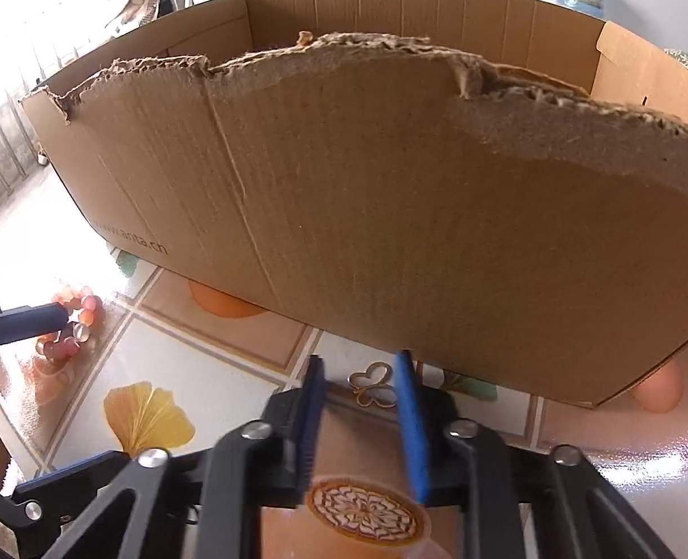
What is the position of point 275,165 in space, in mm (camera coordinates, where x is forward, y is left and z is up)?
(78, 16, 27)

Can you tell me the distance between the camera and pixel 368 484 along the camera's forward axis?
105 millimetres

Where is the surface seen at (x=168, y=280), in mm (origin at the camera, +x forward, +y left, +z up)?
(169, 94, 0)

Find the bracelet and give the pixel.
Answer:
[73,326]

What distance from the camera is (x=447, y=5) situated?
0.187m

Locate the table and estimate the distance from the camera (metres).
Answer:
[615, 450], 0.094 metres

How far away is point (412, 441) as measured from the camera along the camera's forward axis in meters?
0.080

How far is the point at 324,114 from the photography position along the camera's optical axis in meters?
0.061

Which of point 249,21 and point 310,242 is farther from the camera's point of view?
point 249,21

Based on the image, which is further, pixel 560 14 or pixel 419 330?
pixel 560 14

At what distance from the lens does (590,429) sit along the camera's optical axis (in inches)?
4.05

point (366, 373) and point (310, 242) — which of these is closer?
point (310, 242)

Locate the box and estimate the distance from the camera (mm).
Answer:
(418, 202), 70 mm

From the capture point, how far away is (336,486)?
0.345ft

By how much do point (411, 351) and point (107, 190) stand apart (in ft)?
0.498

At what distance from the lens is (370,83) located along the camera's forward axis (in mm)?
52

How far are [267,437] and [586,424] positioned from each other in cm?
12.0

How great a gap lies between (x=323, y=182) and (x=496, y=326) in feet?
0.203

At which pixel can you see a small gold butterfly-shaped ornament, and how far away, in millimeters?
[373, 385], 128 millimeters

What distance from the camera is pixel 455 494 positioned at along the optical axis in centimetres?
6.3

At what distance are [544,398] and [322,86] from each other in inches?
5.16
